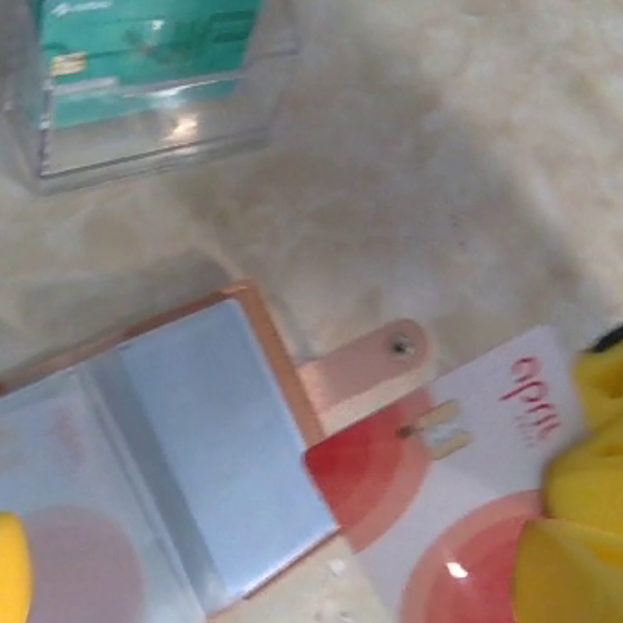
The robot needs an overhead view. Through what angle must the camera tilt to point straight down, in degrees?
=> 34
